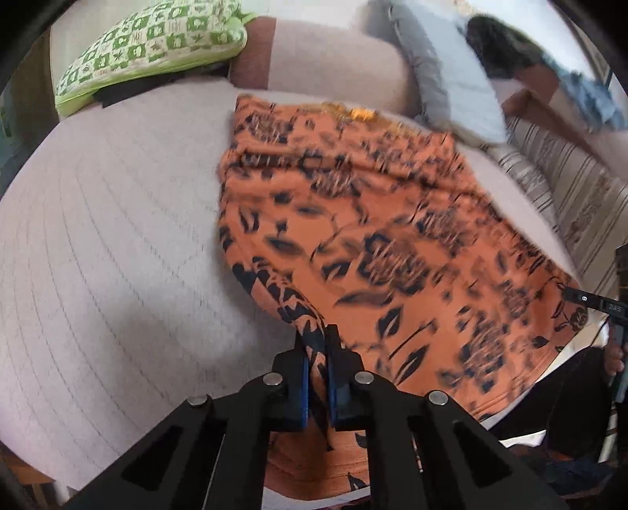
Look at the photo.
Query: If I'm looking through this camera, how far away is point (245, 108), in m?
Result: 0.276
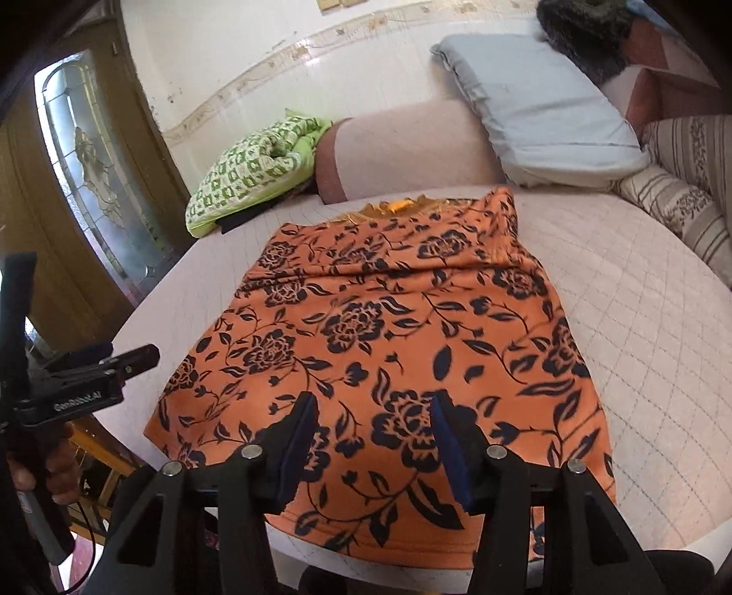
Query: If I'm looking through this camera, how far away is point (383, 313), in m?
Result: 0.309
